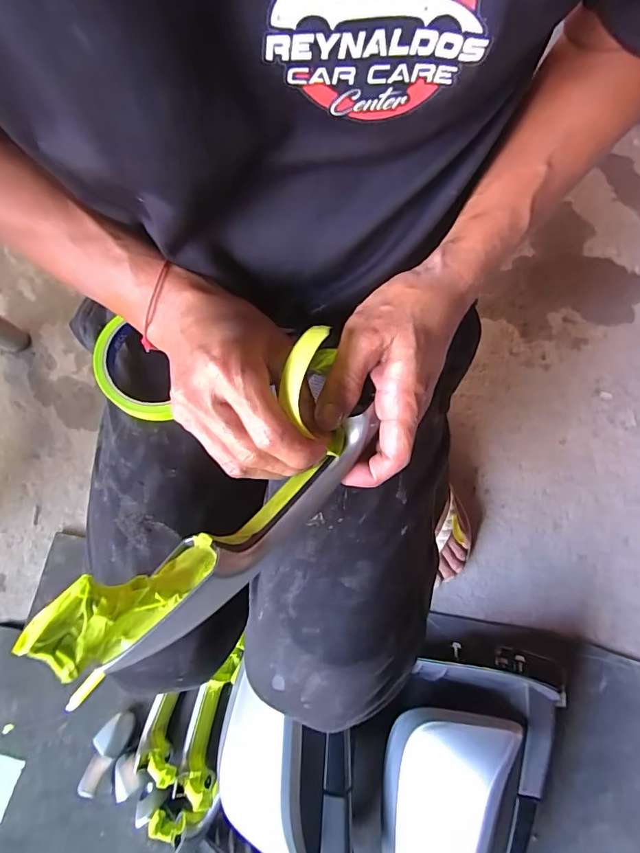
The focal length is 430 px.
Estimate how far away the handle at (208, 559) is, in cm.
24.2
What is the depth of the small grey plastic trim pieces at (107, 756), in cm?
58.6
